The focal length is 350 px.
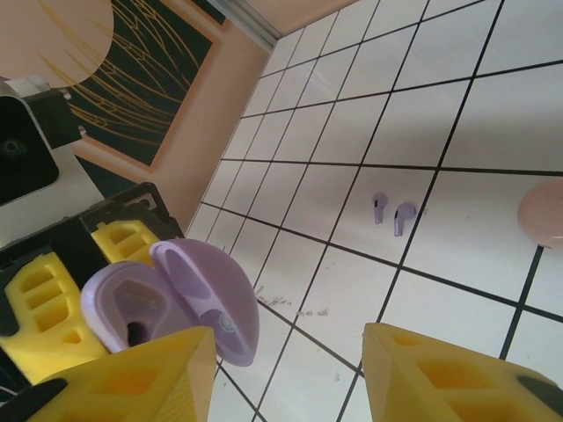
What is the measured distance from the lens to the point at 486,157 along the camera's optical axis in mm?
295

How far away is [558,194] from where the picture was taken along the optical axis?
0.226m

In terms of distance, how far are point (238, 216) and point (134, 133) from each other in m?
0.312

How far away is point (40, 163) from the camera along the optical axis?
0.145 m

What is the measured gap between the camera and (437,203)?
31.4 cm

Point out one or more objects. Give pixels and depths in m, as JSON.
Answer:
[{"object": "open lid", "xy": [211, 294], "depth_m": 0.105}]

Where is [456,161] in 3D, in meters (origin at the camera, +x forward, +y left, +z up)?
(0.316, -0.160, 0.049)

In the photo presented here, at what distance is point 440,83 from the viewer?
36.7cm

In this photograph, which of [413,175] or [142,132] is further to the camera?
[142,132]

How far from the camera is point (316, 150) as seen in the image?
49.0 cm

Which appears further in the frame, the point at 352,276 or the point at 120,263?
the point at 352,276

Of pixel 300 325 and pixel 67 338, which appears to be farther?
pixel 300 325

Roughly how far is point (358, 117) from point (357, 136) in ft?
0.104

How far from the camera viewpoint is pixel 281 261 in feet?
1.474

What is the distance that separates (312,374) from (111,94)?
631mm

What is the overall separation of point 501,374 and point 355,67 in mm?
503

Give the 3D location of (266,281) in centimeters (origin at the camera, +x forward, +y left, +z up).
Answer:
(45.6, 2.0, -8.8)

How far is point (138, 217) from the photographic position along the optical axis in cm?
15.5
